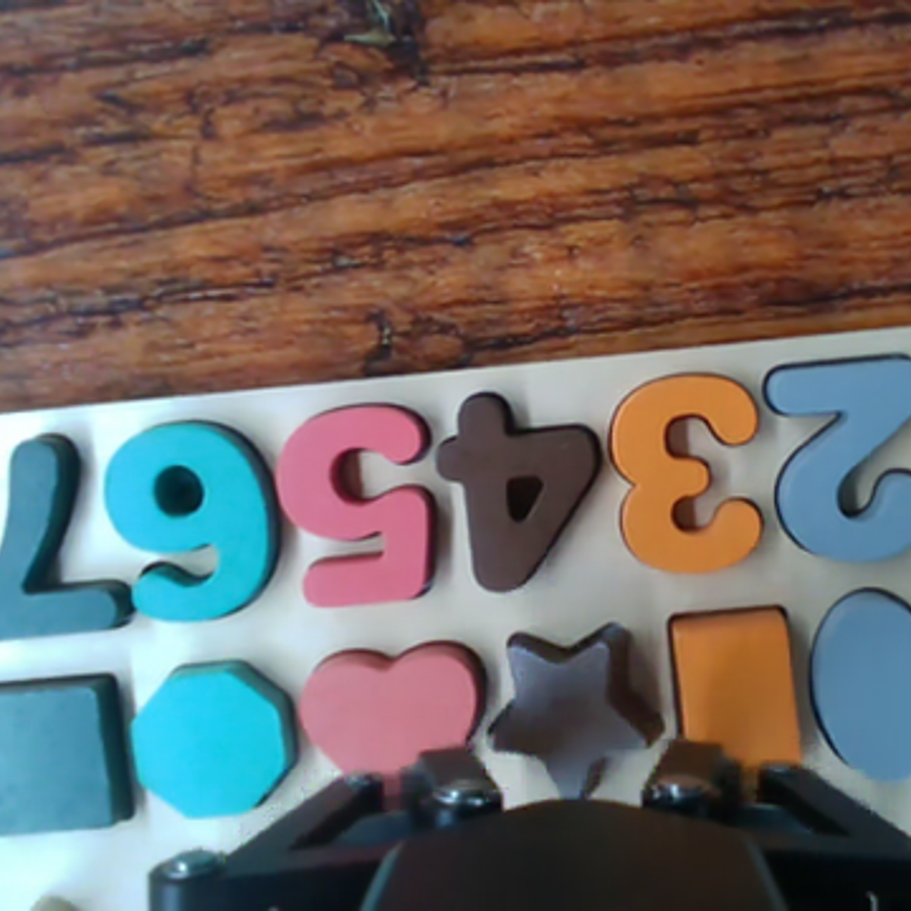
In a swap of the pink heart at pixel (388, 709) and the star at pixel (578, 717), is the star at pixel (578, 717)'s trip across the image toward the left or right?
1. right
2. left
2.
To tow the star at pixel (578, 717) over to the pink heart at pixel (388, 709), which way should the robot drag it, right or left?
1. left
2. right
1.
